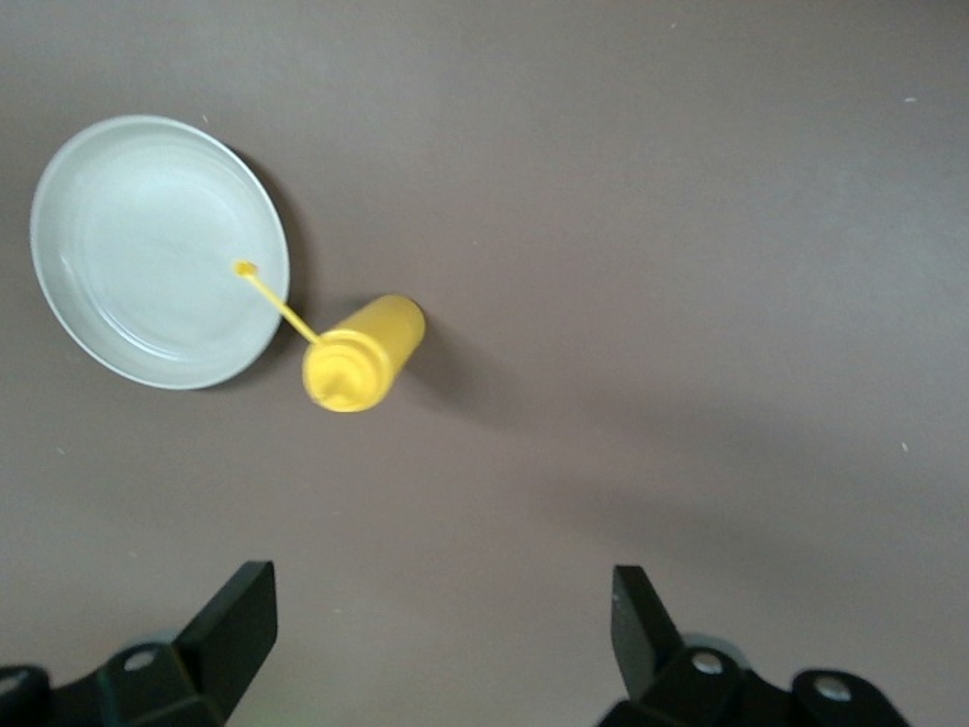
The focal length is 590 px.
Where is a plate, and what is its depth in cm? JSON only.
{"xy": [146, 212], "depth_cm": 44.4}
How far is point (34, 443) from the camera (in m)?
0.506
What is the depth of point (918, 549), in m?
0.466
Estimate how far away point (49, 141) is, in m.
0.444
